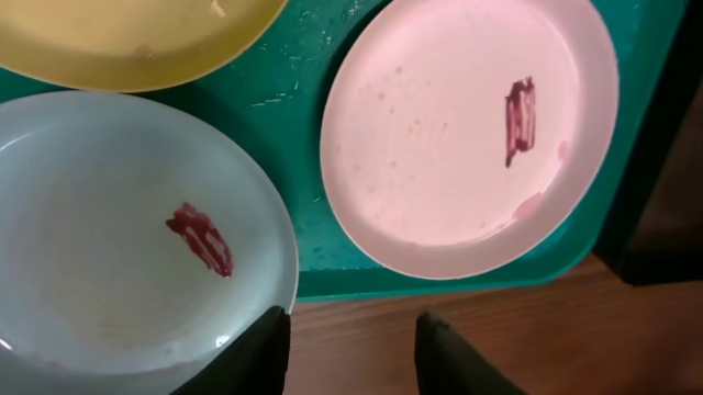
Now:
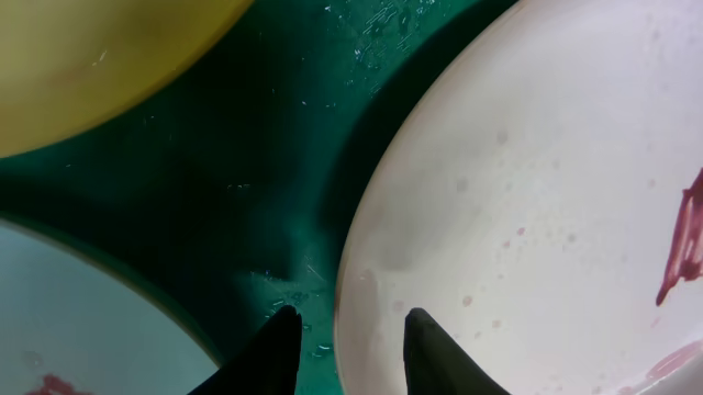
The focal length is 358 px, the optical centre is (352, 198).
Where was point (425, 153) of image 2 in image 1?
[360, 80]
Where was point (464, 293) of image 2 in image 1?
[391, 159]
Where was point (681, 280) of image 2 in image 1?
[518, 151]
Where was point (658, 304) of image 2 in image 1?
[507, 167]
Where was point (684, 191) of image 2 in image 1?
[506, 97]
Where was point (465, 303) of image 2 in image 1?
[392, 165]
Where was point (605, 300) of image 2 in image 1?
[474, 164]
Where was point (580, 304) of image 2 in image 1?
[460, 167]
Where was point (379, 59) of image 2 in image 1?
[333, 35]
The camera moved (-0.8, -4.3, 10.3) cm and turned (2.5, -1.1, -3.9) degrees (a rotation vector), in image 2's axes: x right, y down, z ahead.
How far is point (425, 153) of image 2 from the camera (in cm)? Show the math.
In image 1: (360, 80)
Lens distortion: small
Corrected for the turn = (360, 80) rotated by (-2.5, 1.1, 3.9) degrees = (374, 98)
Parallax in y = 98 - 153 = -55 px
Pixels from centre = 98 - 198 = -100 px
Depth = (focal length * move down - pixels from centre * move ahead) / parallax = (358 * (-4.3) - (-100) * 10.3) / (-55) = (-1539.4 - (-1030)) / (-55) = -509.4 / (-55) = 9.3 cm
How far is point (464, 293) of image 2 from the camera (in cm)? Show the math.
In image 1: (391, 159)
Lens distortion: small
Corrected for the turn = (391, 159) rotated by (-2.5, 1.1, 3.9) degrees = (400, 178)
Parallax in y = 178 - 293 = -115 px
Pixels from centre = 178 - 198 = -20 px
Depth = (focal length * move down - pixels from centre * move ahead) / parallax = (358 * (-4.3) - (-20) * 10.3) / (-115) = (-1539.4 - (-206)) / (-115) = -1333.4 / (-115) = 11.6 cm
